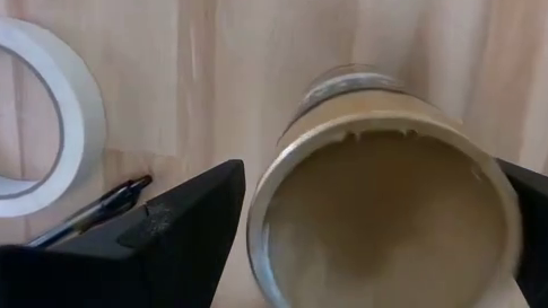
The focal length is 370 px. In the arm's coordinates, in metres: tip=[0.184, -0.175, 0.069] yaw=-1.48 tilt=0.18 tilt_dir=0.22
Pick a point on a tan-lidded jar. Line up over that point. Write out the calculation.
Tan-lidded jar: pixel (381, 196)
Where the gripper would land: (354, 171)
Error right in the image: about 0.004 m
Error up in the image: about 0.005 m (measured in the arm's xy plane; from this camera angle, the point appears below the landing spot)
Image right, in the arm's axes = (cos(yaw), sin(yaw)) = (cos(-1.48), sin(-1.48)) = (0.091, -0.996)
Image up, in the arm's axes = (-sin(yaw), cos(yaw)) = (0.996, 0.091)
Move = error right * image right + error up * image up = 0.004 * (0.091, -0.996) + 0.005 * (0.996, 0.091) = (0.005, -0.004) m
Target = tip + move = (0.184, -0.175) + (0.005, -0.004) = (0.189, -0.179) m
Length of the move = sqrt(0.005^2 + (-0.004)^2) = 0.006 m
Already lined up (within 0.02 m)? 0.006 < 0.02, so yes
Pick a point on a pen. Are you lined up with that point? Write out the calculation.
Pen: pixel (92, 212)
Where the gripper would land: (354, 171)
Error right in the image: about -0.136 m
Error up in the image: about -0.052 m
Image right, in the arm's axes = (cos(yaw), sin(yaw)) = (cos(-1.48), sin(-1.48)) = (0.091, -0.996)
Image up, in the arm's axes = (-sin(yaw), cos(yaw)) = (0.996, 0.091)
Move = error right * image right + error up * image up = -0.136 * (0.091, -0.996) + (-0.052) * (0.996, 0.091) = (-0.064, 0.131) m
Target = tip + move = (0.184, -0.175) + (-0.064, 0.131) = (0.120, -0.044) m
Length of the move = sqrt((-0.064)^2 + 0.131^2) = 0.146 m
Lined up (within 0.02 m)? 0.146 >= 0.02, so no
